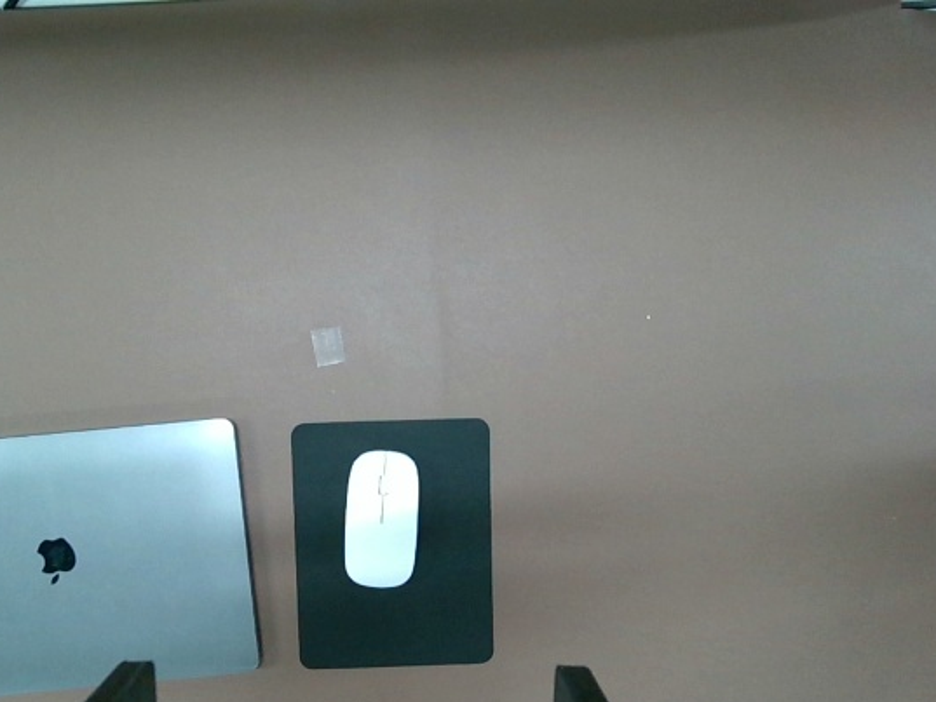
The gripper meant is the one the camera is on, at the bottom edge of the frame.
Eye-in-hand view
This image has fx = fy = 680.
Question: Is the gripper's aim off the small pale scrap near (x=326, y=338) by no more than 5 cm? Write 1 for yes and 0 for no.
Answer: 0

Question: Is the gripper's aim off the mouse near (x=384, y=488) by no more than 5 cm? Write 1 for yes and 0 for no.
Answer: 1

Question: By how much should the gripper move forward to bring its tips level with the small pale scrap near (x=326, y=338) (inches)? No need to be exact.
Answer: Approximately 16 in.

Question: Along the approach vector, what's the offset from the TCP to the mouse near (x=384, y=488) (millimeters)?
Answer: Approximately 376 mm.

